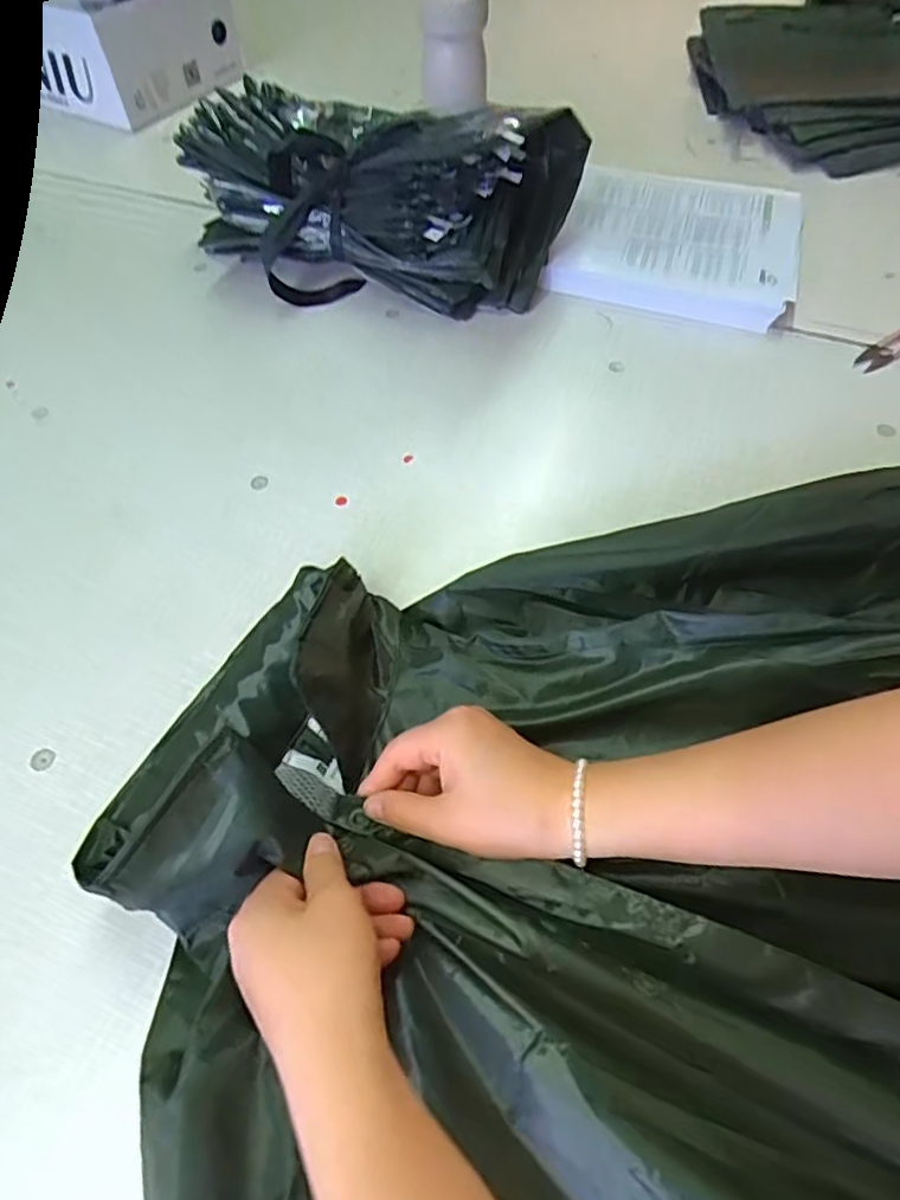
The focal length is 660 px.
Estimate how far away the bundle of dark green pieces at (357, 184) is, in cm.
64.1
